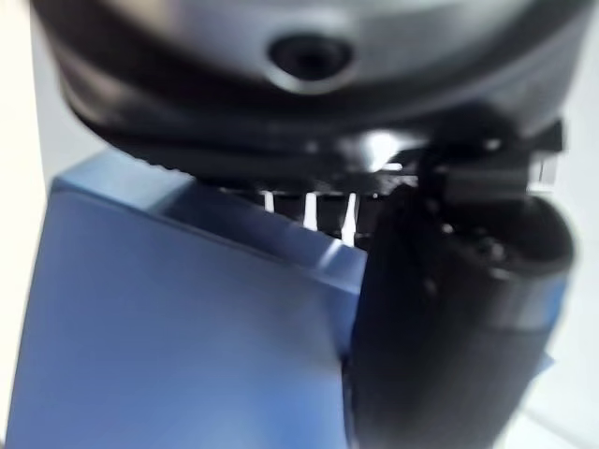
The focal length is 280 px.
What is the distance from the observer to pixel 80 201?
0.207ft

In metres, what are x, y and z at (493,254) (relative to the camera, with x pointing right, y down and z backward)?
(0.029, 0.002, -0.045)

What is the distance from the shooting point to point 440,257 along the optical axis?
0.158 feet

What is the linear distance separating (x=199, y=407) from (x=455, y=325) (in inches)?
3.16

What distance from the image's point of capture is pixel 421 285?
5.1 centimetres

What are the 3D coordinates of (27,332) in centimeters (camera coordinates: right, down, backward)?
(-7.4, 2.3, -7.2)

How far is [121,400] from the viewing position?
8.4 cm

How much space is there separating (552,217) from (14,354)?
0.462 m

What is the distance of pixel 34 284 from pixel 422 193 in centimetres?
9.2

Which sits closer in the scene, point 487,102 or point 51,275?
point 487,102

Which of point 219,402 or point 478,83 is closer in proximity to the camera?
point 478,83

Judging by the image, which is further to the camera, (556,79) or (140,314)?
(140,314)

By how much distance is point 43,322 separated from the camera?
0.234 feet

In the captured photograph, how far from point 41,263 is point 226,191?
49mm

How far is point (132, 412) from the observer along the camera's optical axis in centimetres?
8.7

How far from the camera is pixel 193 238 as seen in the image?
68 millimetres

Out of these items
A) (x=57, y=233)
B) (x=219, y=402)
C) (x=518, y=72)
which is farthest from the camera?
(x=219, y=402)

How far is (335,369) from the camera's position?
3.31 inches

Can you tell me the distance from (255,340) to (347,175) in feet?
0.171

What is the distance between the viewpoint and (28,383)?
3.16 inches

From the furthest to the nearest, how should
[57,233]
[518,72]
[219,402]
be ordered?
[219,402] → [57,233] → [518,72]

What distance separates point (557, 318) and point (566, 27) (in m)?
0.044

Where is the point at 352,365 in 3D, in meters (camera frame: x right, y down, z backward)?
(0.011, 0.032, -0.073)
